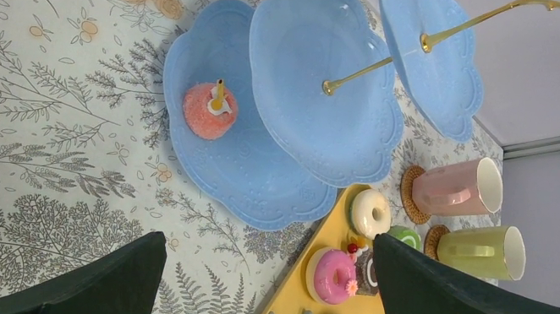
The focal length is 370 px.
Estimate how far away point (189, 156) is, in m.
0.347
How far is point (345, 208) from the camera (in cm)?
49.0
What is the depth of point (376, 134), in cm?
37.4
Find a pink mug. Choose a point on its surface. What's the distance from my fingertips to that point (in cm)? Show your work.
Where the fingertips would meet: pixel (269, 239), depth ≈ 14.9 cm
Pink mug: pixel (456, 186), depth ≈ 51.4 cm
Forward = object depth - fingertip depth = 51.4 - 14.9 = 36.5 cm
Right of the fingertips ≈ 26.0 cm
Down from the fingertips ≈ -3.0 cm
Straight-line distance = sqrt(forward^2 + right^2 + down^2) = sqrt(36.5^2 + 26.0^2 + (-3.0)^2) = 44.9 cm
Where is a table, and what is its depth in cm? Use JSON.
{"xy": [41, 114], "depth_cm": 28.8}
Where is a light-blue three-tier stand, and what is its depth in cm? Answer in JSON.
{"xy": [321, 89], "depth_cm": 33.7}
